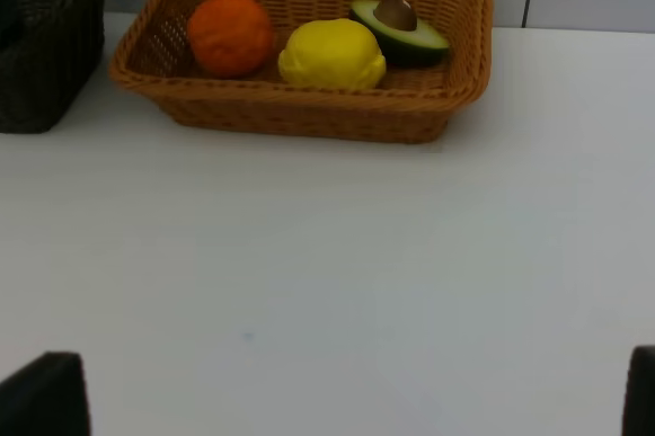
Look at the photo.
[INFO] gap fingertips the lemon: 17.3 inches
